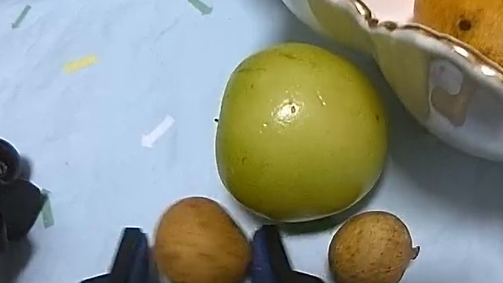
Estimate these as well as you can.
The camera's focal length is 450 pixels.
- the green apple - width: 4.3 centimetres.
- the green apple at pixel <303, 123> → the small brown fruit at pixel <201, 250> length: 3.9 centimetres.
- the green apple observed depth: 10.2 centimetres.
